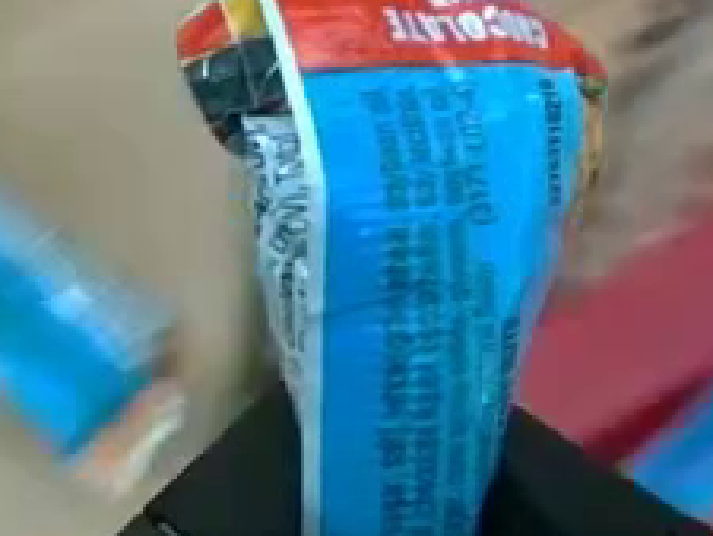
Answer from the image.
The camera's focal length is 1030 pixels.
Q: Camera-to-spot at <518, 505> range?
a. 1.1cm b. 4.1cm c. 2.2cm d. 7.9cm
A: d. 7.9cm
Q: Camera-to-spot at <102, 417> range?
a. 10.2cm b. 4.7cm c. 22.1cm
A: c. 22.1cm
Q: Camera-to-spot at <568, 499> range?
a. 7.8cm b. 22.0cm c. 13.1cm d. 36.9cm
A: a. 7.8cm
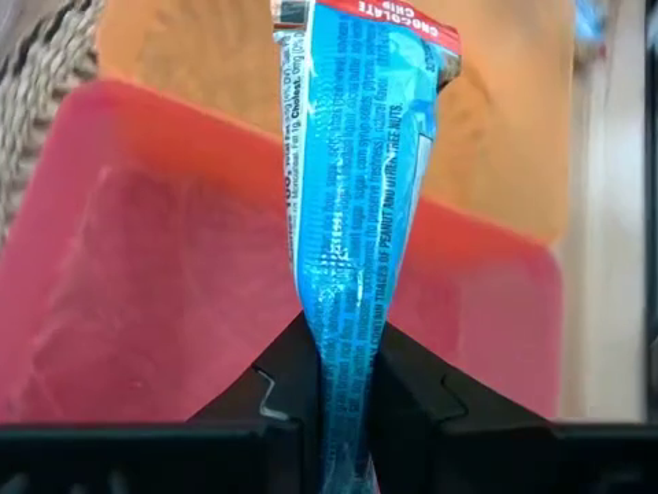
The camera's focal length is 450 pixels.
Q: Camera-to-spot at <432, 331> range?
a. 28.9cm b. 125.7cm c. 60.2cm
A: a. 28.9cm
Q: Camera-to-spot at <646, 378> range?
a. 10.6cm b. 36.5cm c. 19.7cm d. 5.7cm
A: b. 36.5cm
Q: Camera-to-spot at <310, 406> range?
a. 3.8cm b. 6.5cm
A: b. 6.5cm
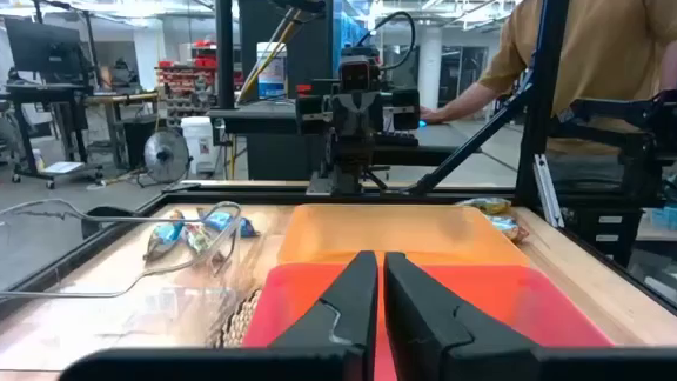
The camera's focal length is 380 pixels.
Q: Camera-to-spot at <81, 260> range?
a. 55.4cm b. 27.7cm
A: a. 55.4cm
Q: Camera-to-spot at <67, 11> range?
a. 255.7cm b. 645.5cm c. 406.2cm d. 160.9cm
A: c. 406.2cm
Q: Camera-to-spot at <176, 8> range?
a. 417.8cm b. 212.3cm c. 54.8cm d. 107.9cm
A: a. 417.8cm
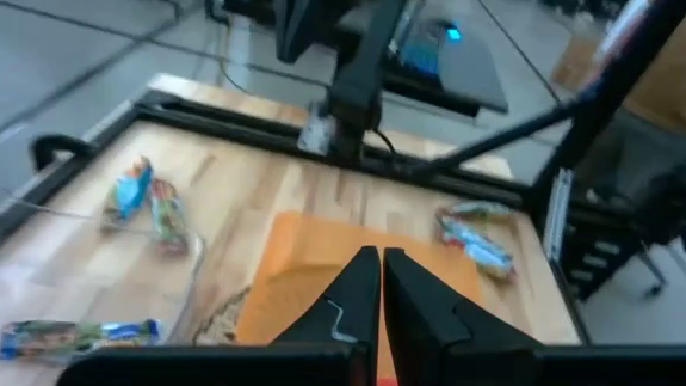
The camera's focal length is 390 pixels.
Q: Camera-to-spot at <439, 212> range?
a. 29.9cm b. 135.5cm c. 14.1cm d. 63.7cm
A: d. 63.7cm
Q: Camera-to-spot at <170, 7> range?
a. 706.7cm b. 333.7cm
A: b. 333.7cm
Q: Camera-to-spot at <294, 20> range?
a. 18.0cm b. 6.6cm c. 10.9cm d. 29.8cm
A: d. 29.8cm
